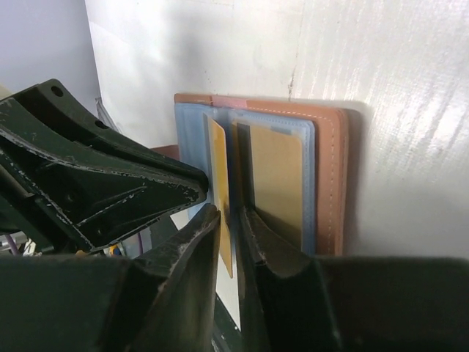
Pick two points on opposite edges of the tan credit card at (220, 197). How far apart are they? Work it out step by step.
Physical size ≈ 8.1 cm
Endpoints: (216, 123), (225, 265)
Size in pixels = √((225 - 216)² + (265 - 123)²) = 142 px
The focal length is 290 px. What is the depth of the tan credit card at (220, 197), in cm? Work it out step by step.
Depth = focal length · physical size / size in pixels = 290 · 8.1 / 142 = 16.5 cm
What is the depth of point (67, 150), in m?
0.157
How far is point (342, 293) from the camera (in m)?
0.030
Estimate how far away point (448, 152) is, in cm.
7.1
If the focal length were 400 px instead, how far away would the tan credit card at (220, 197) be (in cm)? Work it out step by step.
Depth = focal length · physical size / size in pixels = 400 · 8.1 / 142 = 22.8 cm
